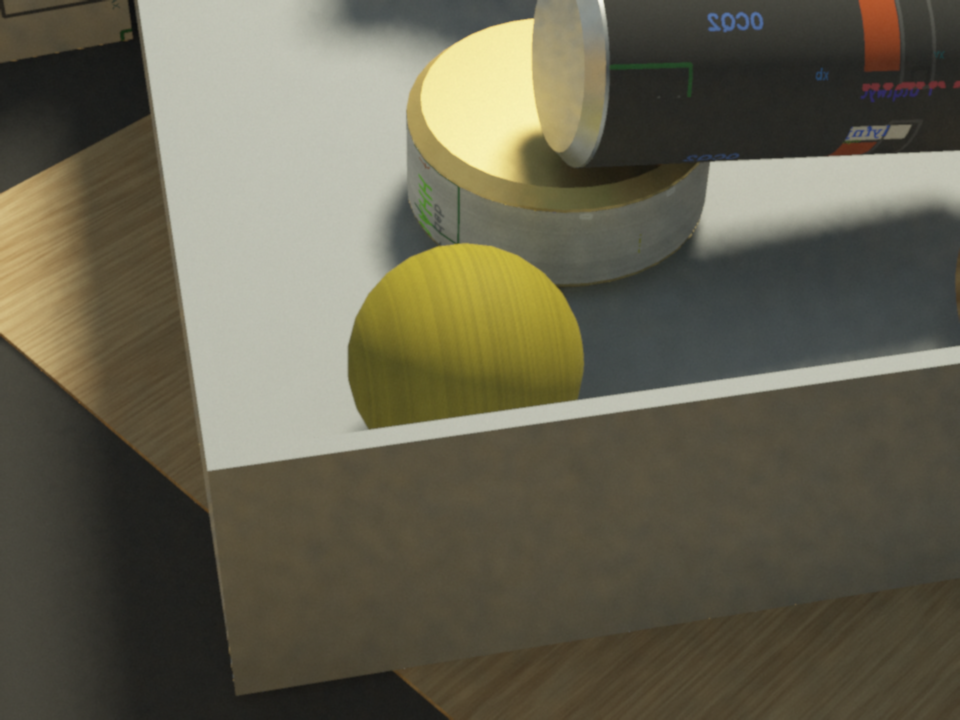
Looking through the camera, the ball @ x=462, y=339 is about 431 mm away.
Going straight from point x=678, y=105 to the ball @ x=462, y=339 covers 86 mm.
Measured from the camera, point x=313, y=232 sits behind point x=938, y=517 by 100 mm.
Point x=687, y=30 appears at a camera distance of 463 mm.
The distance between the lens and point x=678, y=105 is 466 mm.
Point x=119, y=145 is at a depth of 566 mm.
